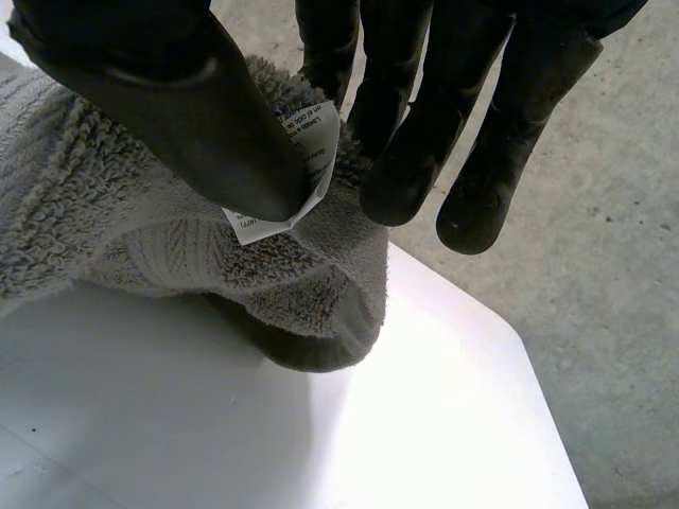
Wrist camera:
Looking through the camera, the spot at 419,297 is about 52.8 centimetres away.
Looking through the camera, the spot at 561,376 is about 67.8 centimetres away.
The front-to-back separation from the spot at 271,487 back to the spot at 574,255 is 41.3 centimetres.
